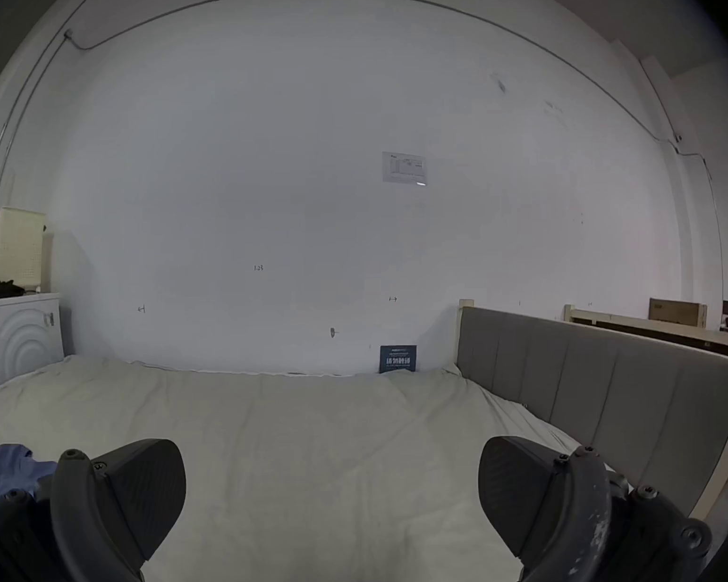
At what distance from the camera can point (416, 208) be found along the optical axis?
1.242 metres

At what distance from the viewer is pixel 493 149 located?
131.1 cm

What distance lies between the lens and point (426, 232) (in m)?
1.251

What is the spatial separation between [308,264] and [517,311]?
1.131 meters

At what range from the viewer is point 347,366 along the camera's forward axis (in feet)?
3.929

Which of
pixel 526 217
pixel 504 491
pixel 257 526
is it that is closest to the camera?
pixel 504 491

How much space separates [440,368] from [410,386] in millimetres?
290

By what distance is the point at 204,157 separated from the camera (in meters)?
1.074

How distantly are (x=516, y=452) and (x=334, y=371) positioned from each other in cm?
118.0

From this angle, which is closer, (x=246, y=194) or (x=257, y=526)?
(x=257, y=526)

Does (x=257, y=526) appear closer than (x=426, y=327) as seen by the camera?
Yes

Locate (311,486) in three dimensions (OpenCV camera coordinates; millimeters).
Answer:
(-91, 365, 406)

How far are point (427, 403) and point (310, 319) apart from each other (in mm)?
625

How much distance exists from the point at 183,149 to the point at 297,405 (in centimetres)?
134.9

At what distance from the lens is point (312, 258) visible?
1.170m

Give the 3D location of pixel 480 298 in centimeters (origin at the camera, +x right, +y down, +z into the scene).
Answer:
(59.9, 3.0, 130.0)

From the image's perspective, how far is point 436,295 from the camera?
126.2cm

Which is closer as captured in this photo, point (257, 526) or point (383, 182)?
point (257, 526)

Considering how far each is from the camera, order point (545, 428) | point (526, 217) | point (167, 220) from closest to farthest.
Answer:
point (545, 428)
point (167, 220)
point (526, 217)

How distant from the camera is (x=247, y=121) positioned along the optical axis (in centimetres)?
110.3

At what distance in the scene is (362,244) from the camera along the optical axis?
120.4 centimetres

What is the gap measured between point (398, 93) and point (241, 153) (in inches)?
35.09

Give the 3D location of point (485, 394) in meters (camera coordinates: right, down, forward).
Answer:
(0.418, 0.338, 0.808)
